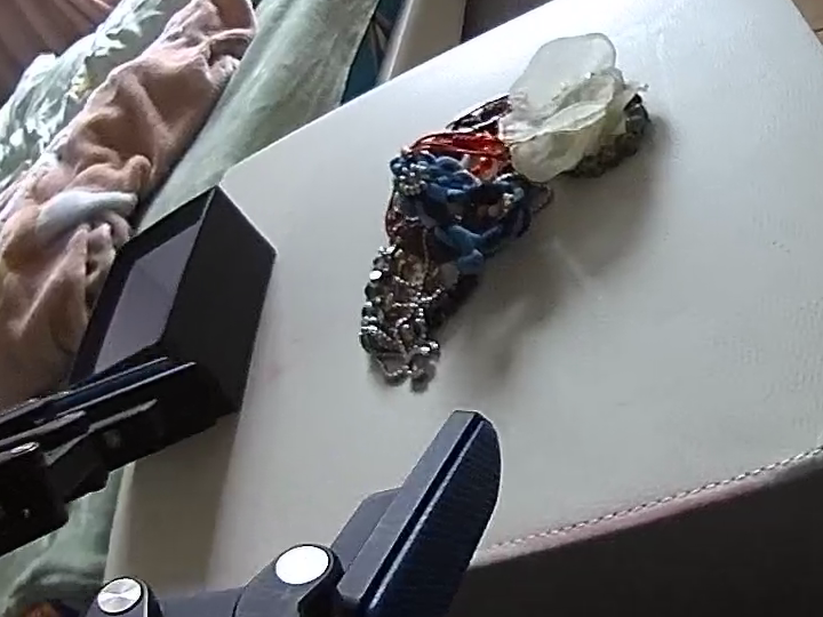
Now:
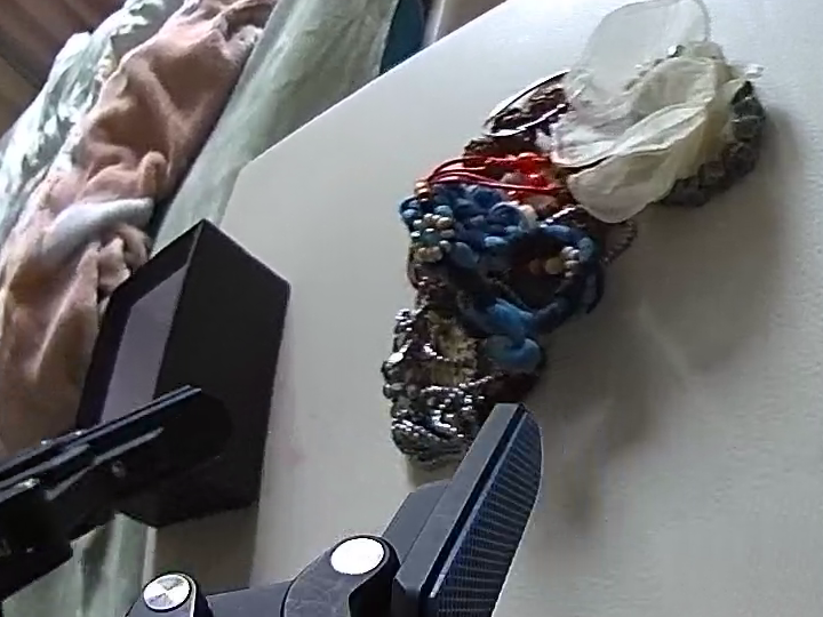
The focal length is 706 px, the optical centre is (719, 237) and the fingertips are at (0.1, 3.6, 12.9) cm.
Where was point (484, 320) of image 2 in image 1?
[444, 235]
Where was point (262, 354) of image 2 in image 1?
[251, 305]
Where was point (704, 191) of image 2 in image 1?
[601, 166]
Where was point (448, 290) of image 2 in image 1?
[418, 224]
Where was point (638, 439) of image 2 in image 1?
[547, 318]
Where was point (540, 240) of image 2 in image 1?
[486, 191]
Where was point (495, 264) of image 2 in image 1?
[455, 203]
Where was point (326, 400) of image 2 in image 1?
[305, 328]
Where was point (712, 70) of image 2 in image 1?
[612, 83]
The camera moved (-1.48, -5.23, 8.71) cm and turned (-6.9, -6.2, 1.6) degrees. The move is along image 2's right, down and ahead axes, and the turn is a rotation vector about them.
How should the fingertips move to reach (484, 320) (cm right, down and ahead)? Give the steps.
Match in image 1: (444, 235)
Lens distortion: small
Without the rotation = (444, 235) rotated by (6.9, 6.2, -1.6) degrees = (526, 157)
Parallax in y = 157 - 320 = -163 px
Pixels from centre = 157 - 237 = -80 px
Depth = (focal length * move down - pixels from centre * move ahead) / parallax = (706 * (-5.23) - (-80) * 8.71) / (-163) = (-3692.38 - (-696.8)) / (-163) = -2995.58 / (-163) = 18.4 cm
Right of the camera ≈ -6.4 cm
Down from the camera ≈ 2.3 cm
Offset = (right, down, depth) - fingertips = (-6.4, 2.3, 18.4) - (0.1, 3.6, 12.9) = (-6.5, -1.3, 5.5) cm
Between the fingers? no
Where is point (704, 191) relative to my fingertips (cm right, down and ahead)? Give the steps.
Match in image 1: (601, 166)
Lens distortion: small
Without the rotation = (601, 166) rotated by (6.9, 6.2, -1.6) degrees = (674, 82)
Parallax in y = 82 - 191 = -109 px
Pixels from centre = 82 - 237 = -155 px
Depth = (focal length * move down - pixels from centre * move ahead) / parallax = (706 * (-5.23) - (-155) * 8.71) / (-109) = (-3692.38 - (-1350.05)) / (-109) = -2342.33 / (-109) = 21.5 cm
Right of the camera = (x - centre x) * depth / focal length = (704 - 719) * 21.5 / 706 = -0.5 cm
Down from the camera = (y - centre y) * depth / focal length = (191 - 237) * 21.5 / 706 = -1.4 cm
Offset = (right, down, depth) - fingertips = (-0.5, -1.4, 21.5) - (0.1, 3.6, 12.9) = (-0.6, -5.0, 8.6) cm
Between the fingers? no
